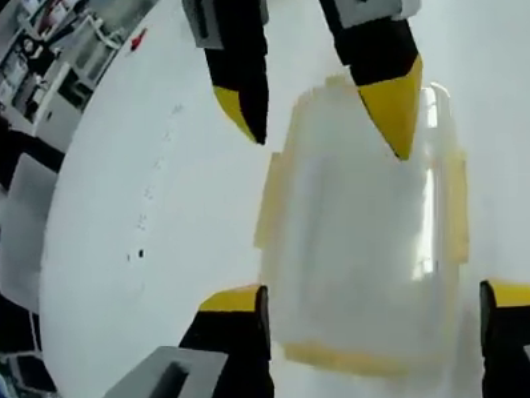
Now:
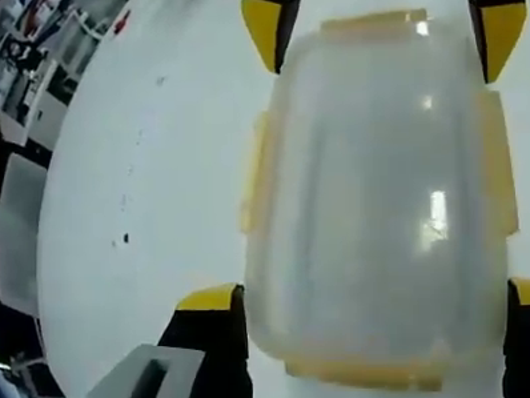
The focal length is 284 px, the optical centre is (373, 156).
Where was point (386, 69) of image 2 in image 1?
hidden
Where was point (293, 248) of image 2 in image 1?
[297, 270]
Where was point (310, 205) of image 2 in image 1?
[313, 235]
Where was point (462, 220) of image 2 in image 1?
[441, 254]
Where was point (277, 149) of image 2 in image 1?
[286, 185]
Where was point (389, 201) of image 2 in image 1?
[379, 236]
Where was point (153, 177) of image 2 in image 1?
[170, 199]
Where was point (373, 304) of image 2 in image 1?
[362, 320]
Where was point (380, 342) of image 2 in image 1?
[366, 353]
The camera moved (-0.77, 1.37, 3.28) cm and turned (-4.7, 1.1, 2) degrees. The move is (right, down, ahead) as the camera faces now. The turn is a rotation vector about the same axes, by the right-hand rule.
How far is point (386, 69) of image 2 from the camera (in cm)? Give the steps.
In image 1: hidden, so can't triangulate
Depth ~ 21.8 cm
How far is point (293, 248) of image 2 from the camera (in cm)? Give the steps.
In image 1: (297, 270)
Lens distortion: too large to triangulate
Depth ~ 18.0 cm
